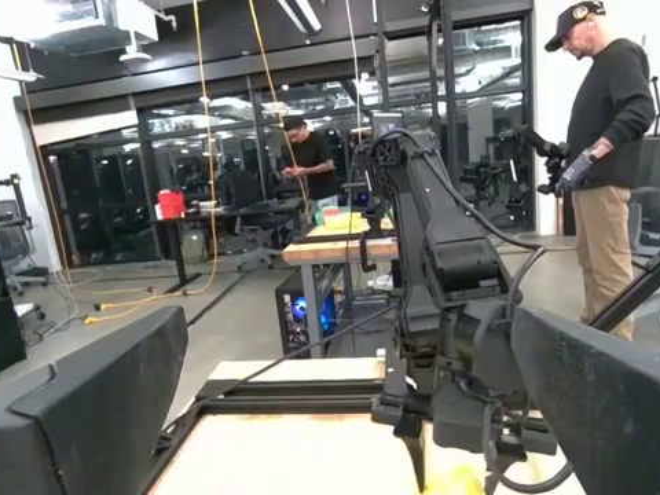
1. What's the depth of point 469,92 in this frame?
Approximately 4.44 meters
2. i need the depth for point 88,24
Approximately 3.91 meters
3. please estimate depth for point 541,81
Approximately 4.10 meters
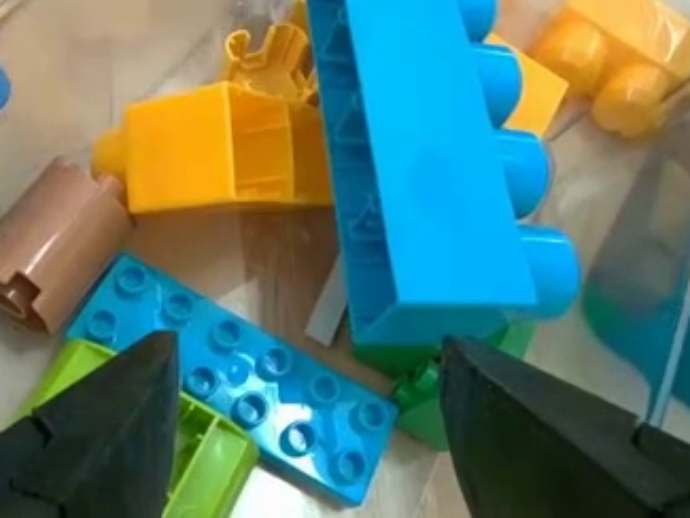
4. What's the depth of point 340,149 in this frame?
Approximately 0.20 meters
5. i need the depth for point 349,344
Approximately 0.23 meters
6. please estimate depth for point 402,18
Approximately 0.21 meters
